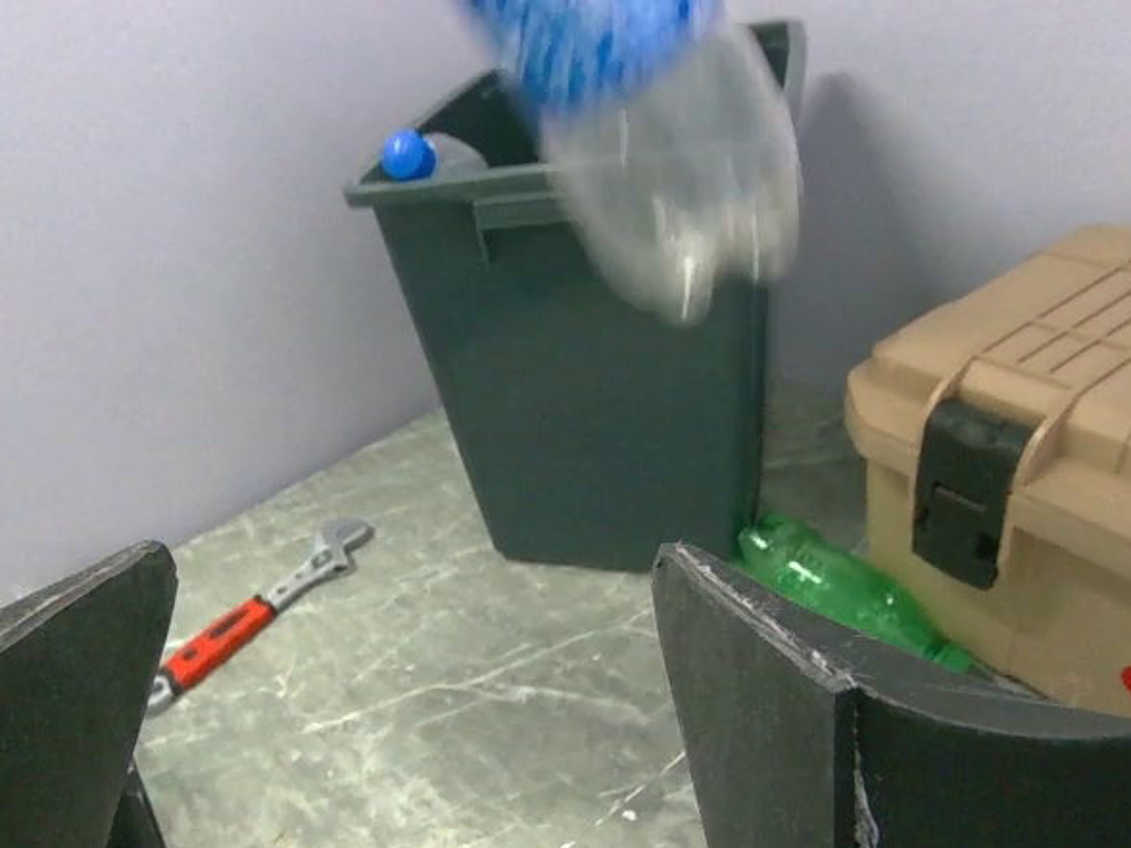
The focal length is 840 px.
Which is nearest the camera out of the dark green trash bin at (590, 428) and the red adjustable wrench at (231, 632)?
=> the dark green trash bin
